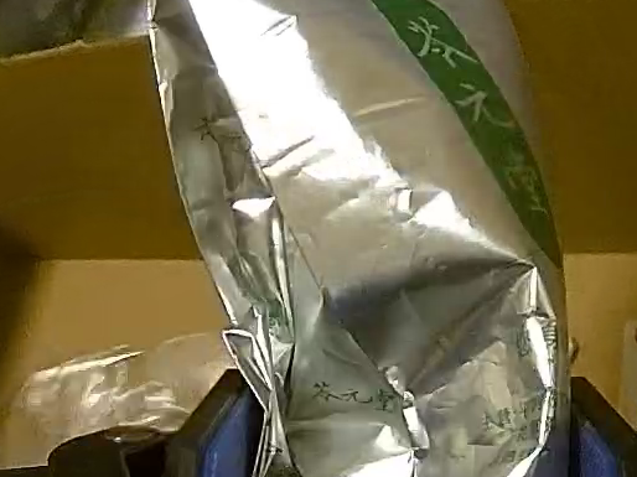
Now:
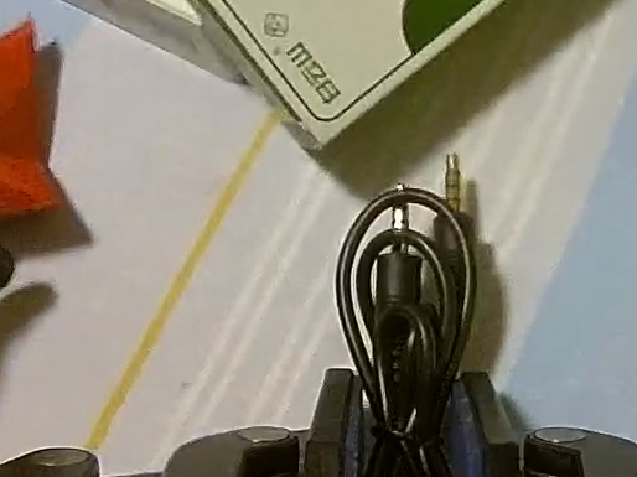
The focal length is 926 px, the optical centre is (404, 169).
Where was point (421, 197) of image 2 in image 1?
out of view
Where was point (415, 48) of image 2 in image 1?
out of view
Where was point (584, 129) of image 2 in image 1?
out of view
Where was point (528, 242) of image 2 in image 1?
out of view
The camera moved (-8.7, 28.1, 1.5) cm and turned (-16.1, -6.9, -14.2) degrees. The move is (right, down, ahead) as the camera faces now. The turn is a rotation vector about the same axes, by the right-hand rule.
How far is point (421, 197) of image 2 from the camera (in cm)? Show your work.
In image 1: out of view, so can't triangulate
Estimated depth ~ 18.2 cm
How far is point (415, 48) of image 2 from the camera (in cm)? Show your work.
In image 1: out of view, so can't triangulate
Estimated depth ~ 18.4 cm
